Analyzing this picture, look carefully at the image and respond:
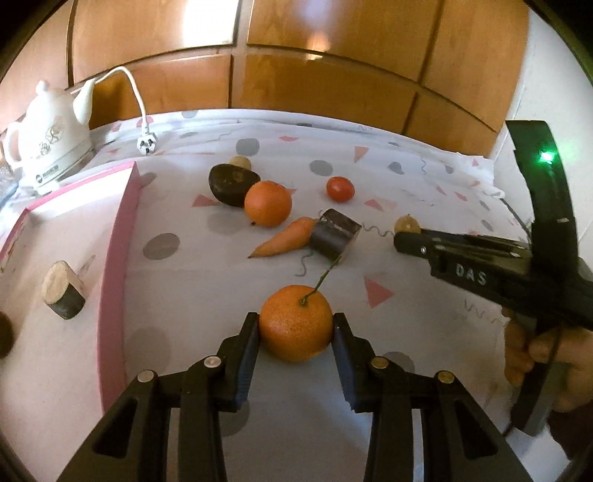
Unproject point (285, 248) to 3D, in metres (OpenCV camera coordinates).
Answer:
(-0.007, -0.007, 0.169)

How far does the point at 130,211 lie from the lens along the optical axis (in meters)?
0.158

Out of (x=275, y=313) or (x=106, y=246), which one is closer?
(x=275, y=313)

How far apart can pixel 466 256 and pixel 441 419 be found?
83mm

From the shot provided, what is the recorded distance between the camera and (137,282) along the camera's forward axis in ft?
0.426

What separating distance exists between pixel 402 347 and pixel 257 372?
0.311 feet

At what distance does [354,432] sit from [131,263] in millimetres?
183

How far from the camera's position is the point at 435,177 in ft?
1.124

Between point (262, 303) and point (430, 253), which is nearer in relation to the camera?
point (430, 253)

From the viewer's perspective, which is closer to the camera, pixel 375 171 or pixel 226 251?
pixel 226 251

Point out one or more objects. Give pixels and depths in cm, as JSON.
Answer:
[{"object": "pink-rimmed tray", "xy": [119, 237], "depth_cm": 12.6}, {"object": "mandarin", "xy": [295, 323], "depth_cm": 9.9}, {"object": "carrot", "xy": [285, 237], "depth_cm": 16.9}, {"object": "counter", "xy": [408, 334], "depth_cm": 14.1}, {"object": "half avocado", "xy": [232, 184], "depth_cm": 18.7}]

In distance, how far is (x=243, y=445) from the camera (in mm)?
81

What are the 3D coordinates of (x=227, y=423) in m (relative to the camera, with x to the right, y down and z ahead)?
(-0.034, 0.082, 0.088)

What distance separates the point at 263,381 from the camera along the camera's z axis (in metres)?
0.107

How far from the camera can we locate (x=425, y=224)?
0.243 m

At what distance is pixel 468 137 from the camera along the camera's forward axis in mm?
440

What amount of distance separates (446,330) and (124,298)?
0.780 feet

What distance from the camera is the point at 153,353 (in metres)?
0.103
